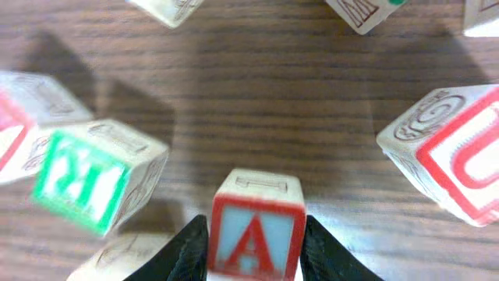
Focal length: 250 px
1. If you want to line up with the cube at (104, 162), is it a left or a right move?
left
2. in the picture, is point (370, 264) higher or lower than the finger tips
lower
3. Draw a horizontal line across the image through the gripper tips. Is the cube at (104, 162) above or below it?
above
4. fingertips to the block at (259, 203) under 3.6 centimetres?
yes
